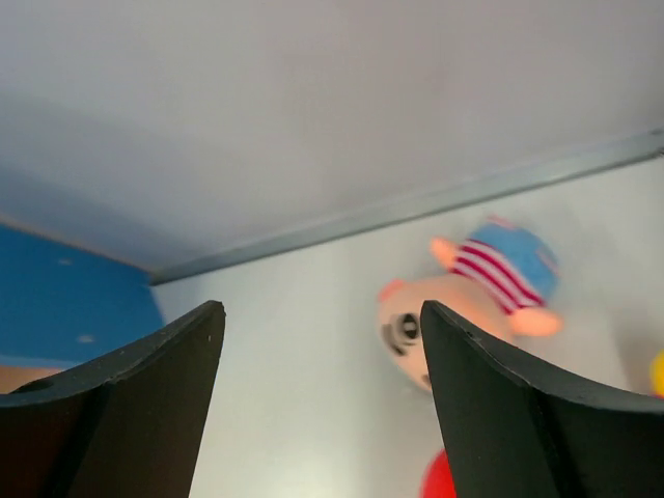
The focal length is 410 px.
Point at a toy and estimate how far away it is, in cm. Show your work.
Pixel: (499, 282)
Edge pixels: (382, 336), (555, 258)
Size in the image = sqrt((555 - 382)^2 + (336 - 258)^2) = 190 px
True size: about 15.9 cm
Depth = focal length * true size / size in the image = 410 * 15.9 / 190 = 34.3 cm
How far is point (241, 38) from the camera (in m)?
0.262
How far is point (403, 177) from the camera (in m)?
0.433
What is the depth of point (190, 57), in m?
0.273
